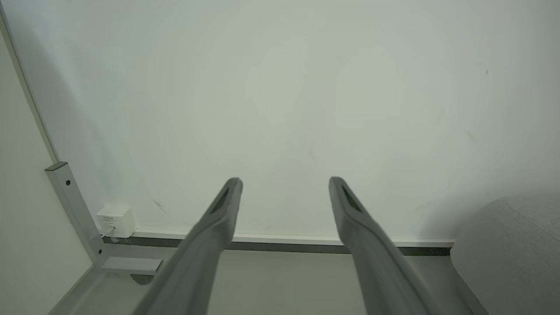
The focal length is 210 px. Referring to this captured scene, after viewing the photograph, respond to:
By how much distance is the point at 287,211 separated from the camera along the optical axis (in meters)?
0.674

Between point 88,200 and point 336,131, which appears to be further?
point 88,200

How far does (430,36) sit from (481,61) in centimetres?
14.3

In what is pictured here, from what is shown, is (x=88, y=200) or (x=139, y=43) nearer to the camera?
(x=139, y=43)

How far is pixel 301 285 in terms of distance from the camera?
0.630m

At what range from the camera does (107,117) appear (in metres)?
0.557

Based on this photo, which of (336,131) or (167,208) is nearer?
(336,131)

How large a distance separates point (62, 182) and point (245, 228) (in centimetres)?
48.7

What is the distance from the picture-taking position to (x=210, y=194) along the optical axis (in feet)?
2.135

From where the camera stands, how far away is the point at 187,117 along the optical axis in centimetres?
55.1

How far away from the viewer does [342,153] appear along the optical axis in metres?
0.583

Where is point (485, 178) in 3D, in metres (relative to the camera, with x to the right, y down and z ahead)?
(0.610, 0.035, 0.602)

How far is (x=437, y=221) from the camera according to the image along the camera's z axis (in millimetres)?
675

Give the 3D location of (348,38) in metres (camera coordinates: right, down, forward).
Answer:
(0.152, -0.287, 0.465)

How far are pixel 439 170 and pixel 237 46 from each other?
0.635m

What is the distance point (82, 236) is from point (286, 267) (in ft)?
1.884

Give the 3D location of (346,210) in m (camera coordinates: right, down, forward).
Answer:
(0.025, 0.017, 0.081)

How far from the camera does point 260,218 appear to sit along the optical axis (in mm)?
688

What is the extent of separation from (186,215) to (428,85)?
0.777 meters

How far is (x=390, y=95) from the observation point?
0.513 m

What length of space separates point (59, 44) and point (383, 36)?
773 mm
